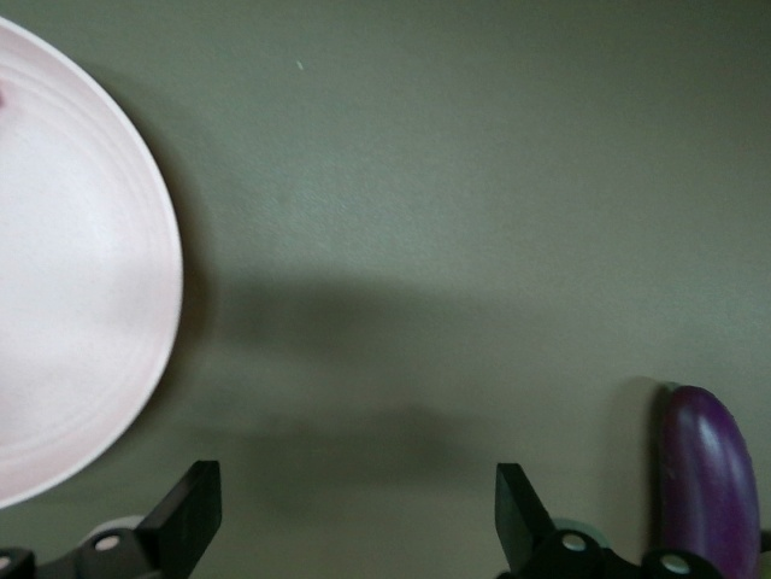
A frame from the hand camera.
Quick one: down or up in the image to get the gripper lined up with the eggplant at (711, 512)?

down

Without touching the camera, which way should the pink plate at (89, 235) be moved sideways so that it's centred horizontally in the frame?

right

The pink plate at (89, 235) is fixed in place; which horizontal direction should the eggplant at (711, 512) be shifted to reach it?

left

